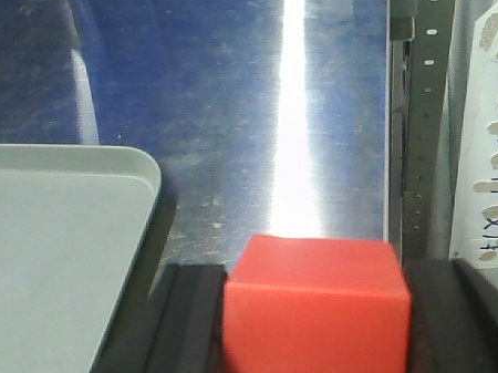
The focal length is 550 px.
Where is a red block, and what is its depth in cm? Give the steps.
Pixel: (318, 308)
Edges: (224, 335), (407, 335)
Apparent size = 407 - 224 = 183 px
Real size ≈ 3.3 cm
Depth = focal length × real size / apparent size = 550 × 3.3 / 183 = 9.9 cm
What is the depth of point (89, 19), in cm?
47.0
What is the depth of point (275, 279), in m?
0.099
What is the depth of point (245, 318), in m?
0.097
